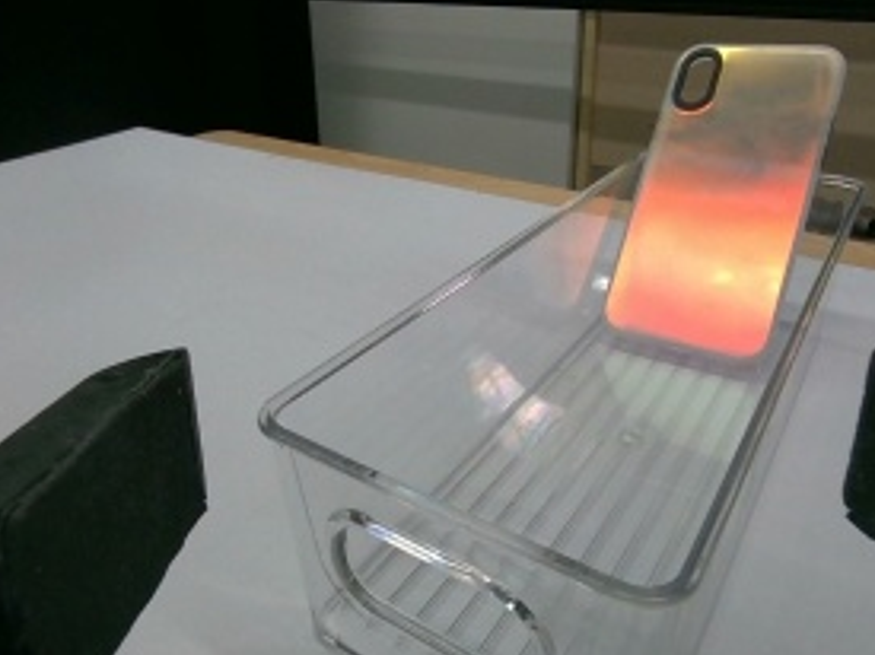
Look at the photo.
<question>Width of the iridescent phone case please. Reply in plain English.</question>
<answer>Edge to edge, the iridescent phone case spans 7.1 cm.</answer>
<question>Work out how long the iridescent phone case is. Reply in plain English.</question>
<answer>The true length of the iridescent phone case, not its pixel size, is 14.2 cm.</answer>
